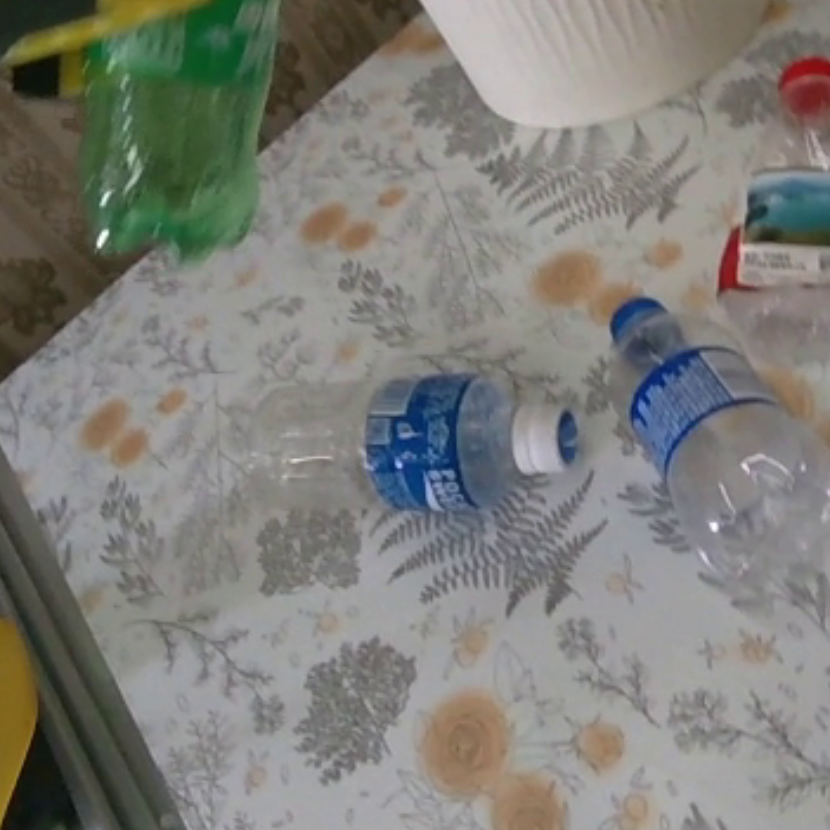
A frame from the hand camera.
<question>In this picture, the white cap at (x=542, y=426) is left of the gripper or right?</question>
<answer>right</answer>
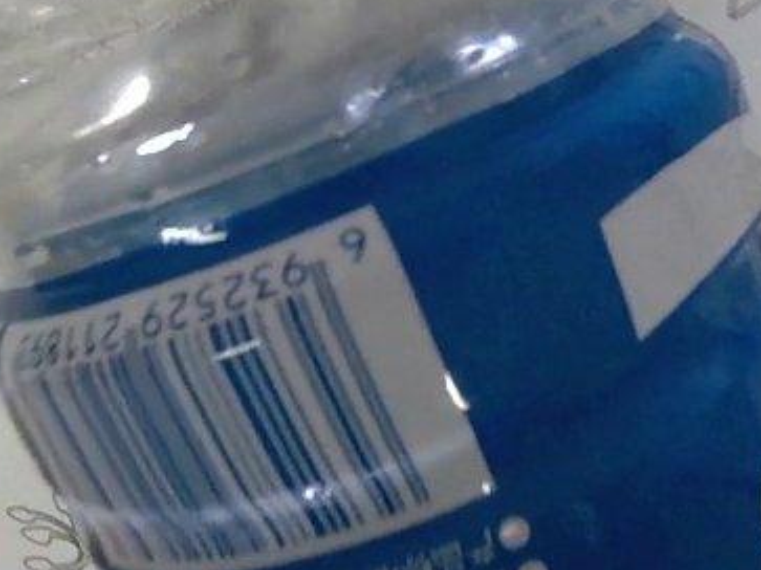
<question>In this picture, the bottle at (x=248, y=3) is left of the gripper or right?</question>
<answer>left</answer>
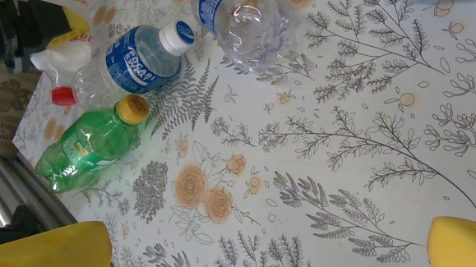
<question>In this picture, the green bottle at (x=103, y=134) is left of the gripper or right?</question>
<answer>left</answer>
